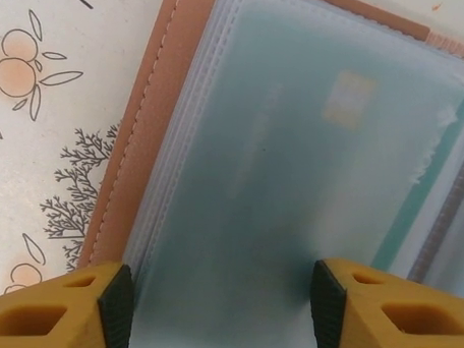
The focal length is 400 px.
Operator: Could you work out how far sideways the hand has to go to line up with the wallet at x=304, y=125, in cm? Number only. Count right as positive.
Robot: +1.8
Operator: If we only count the gripper's forward direction, how far is the wallet from the fingertips, in cm? Number only.
Robot: 1.1
